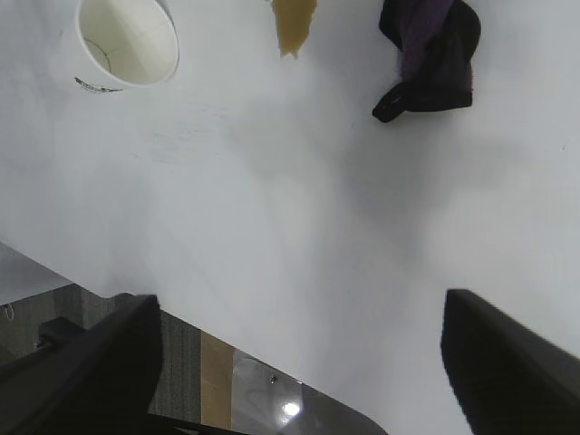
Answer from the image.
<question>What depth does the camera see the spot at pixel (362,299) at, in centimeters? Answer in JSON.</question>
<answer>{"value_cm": 34.4}</answer>
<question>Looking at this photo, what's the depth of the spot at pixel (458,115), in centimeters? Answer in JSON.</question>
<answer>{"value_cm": 28.9}</answer>
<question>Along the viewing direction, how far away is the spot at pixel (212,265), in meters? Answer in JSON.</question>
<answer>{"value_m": 0.423}</answer>
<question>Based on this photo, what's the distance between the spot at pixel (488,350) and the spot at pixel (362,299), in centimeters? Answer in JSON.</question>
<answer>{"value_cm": 24.9}</answer>
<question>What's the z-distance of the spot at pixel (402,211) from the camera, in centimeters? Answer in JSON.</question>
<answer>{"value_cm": 31.7}</answer>
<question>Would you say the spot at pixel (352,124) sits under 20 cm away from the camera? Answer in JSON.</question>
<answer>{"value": false}</answer>
